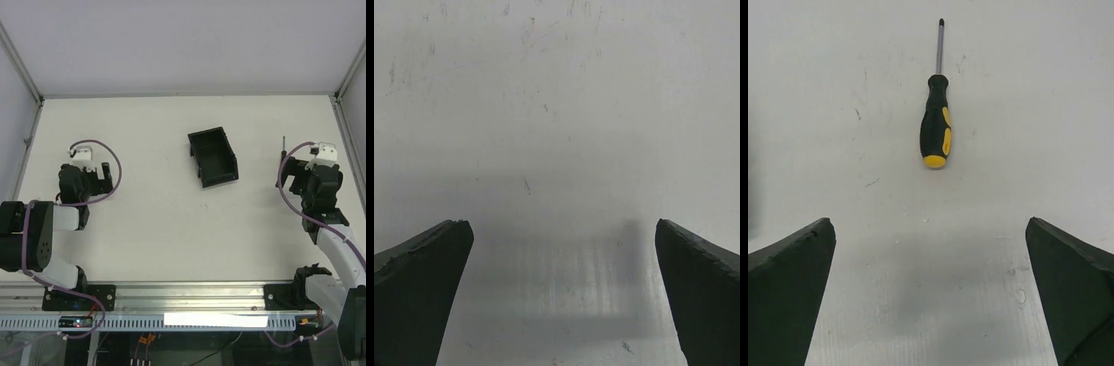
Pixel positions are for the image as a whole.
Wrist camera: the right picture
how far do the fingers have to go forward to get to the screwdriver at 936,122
Ignoring sideways offset, the screwdriver at 936,122 is ahead of the fingertips along the gripper's axis by 13 centimetres.

